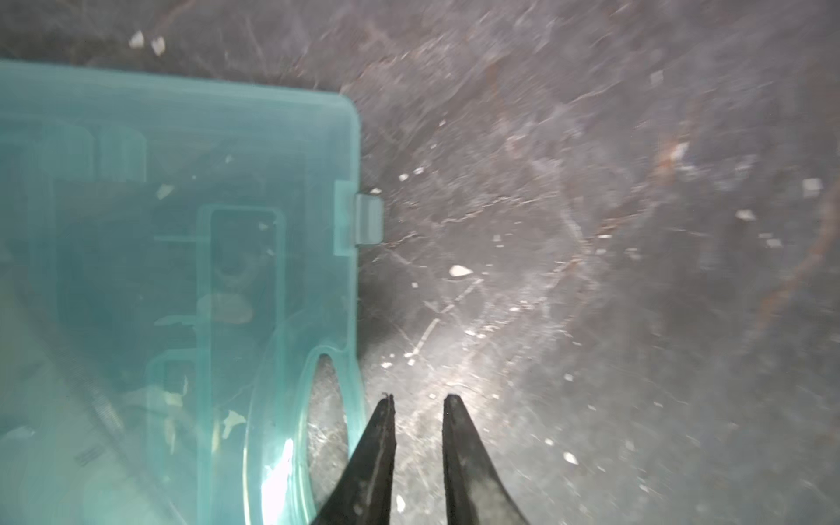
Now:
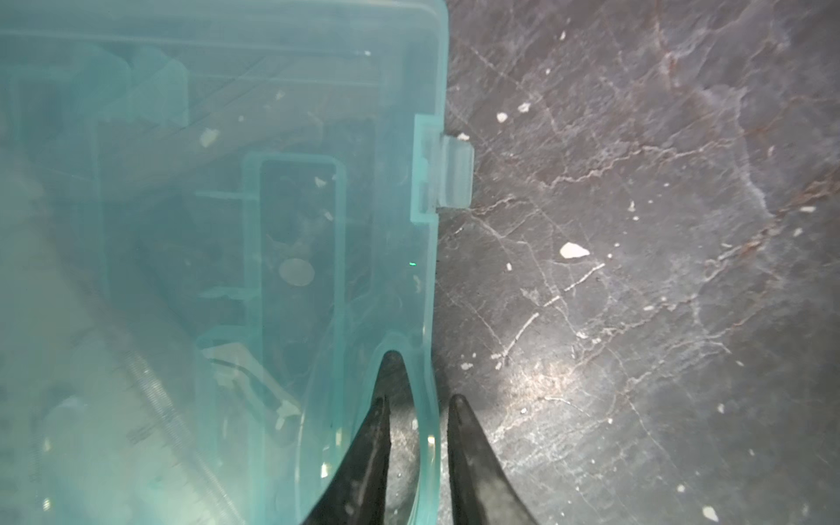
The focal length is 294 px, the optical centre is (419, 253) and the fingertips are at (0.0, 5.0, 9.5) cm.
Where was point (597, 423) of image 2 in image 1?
[487, 399]
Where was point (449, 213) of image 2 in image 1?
[367, 247]
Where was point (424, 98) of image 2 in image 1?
[342, 167]
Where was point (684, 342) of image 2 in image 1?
[540, 331]
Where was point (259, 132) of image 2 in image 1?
[210, 187]
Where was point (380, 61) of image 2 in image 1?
[308, 139]
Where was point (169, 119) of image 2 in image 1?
[128, 177]
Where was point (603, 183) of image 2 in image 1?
[476, 222]
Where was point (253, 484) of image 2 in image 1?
[201, 494]
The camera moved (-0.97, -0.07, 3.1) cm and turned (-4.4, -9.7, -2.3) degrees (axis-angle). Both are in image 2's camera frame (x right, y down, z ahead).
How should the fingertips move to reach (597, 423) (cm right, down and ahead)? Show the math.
Match in image 1: (487, 399)
Lens distortion: small
With the camera's turn undone = (487, 399) rotated by (4.4, 9.7, 2.3) degrees = (533, 382)
Disparity in x = 533 - 597 = -64 px
Pixels from centre = 533 - 419 = 114 px
Depth = (focal length * move right - pixels from centre * move ahead) / disparity = (294 * (-0.97) - 114 * 3.1) / (-64) = (-285.18 - 353.4) / (-64) = -638.58 / (-64) = 10.0 cm
Right of the camera ≈ 6.1 cm
Down from the camera ≈ 5.4 cm
Offset = (right, down, depth) - fingertips = (6.1, 5.4, 10.0) - (0.0, 5.0, 9.5) = (6.1, 0.4, 0.5) cm
Between the fingers? no
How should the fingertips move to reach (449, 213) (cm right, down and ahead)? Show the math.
Match in image 1: (367, 247)
Lens distortion: small
With the camera's turn undone = (367, 247) rotated by (4.4, 9.7, 2.3) degrees = (418, 223)
Disparity in x = 418 - 449 = -31 px
Pixels from centre = 418 - 419 = -1 px
Depth = (focal length * move right - pixels from centre * move ahead) / disparity = (294 * (-0.97) - (-1) * 3.1) / (-31) = (-285.18 - (-3.1)) / (-31) = -282.08 / (-31) = 9.1 cm
Right of the camera = (x - centre x) * depth / focal length = (449 - 419) * 9.1 / 294 = 0.9 cm
Down from the camera = (y - centre y) * depth / focal length = (213 - 253) * 9.1 / 294 = -1.2 cm
Offset = (right, down, depth) - fingertips = (0.9, -1.2, 9.1) - (0.0, 5.0, 9.5) = (0.9, -6.2, -0.4) cm
Between the fingers? no
